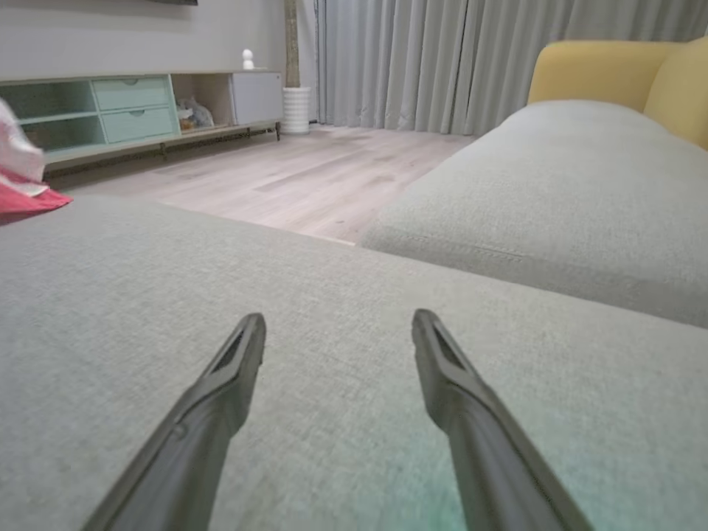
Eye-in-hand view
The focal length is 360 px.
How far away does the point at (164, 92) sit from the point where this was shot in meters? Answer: 2.02 m.
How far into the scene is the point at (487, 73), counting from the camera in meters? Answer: 3.15 m.
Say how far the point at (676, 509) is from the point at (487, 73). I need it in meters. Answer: 3.60 m.
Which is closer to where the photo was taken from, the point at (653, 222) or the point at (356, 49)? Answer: The point at (653, 222).
